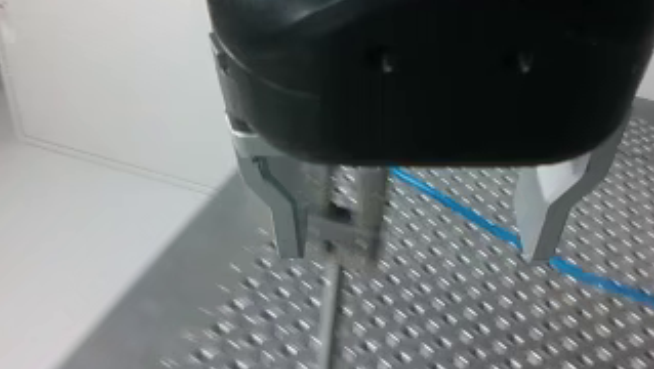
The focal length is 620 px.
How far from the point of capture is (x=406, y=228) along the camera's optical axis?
44.2 cm

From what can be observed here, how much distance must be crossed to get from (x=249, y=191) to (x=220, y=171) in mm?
1122

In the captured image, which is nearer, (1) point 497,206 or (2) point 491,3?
(2) point 491,3

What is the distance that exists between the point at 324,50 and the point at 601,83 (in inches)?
1.47

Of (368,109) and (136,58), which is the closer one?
(368,109)

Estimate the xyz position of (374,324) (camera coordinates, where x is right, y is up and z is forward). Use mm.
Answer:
(28, -83, 366)

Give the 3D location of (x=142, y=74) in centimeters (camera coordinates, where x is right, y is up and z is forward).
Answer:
(-42.8, 25.4, 149.4)

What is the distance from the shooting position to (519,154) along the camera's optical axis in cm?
9.2

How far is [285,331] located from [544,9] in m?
0.30

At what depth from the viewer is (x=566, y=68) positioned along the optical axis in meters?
0.08

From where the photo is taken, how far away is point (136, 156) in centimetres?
163.3

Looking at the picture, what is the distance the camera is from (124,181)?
1633 millimetres

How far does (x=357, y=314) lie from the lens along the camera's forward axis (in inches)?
14.44

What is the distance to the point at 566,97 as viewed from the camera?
0.274 ft

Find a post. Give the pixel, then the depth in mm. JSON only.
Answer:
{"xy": [329, 345], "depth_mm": 278}

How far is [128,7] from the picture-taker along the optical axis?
1.41m

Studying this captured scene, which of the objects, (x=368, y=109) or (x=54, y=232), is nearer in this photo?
(x=368, y=109)

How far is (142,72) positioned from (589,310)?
129.9 cm
